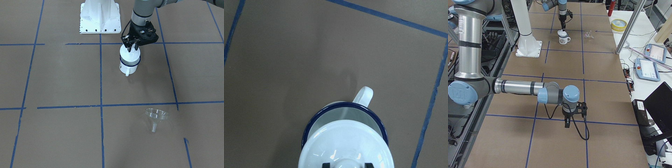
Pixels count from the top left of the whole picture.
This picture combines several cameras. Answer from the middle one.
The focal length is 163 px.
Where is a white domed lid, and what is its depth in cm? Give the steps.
Position in the image: (343, 143)
Edges: (305, 143), (385, 143)
Apparent size = 385 - 305 = 80 px
Real size ~ 8.4 cm
Distance from the camera = focal length * real size / apparent size = 163 * 8.4 / 80 = 17.1 cm
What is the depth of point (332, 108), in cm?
21.4
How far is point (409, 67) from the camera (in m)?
0.310
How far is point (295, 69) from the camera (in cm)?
30.1
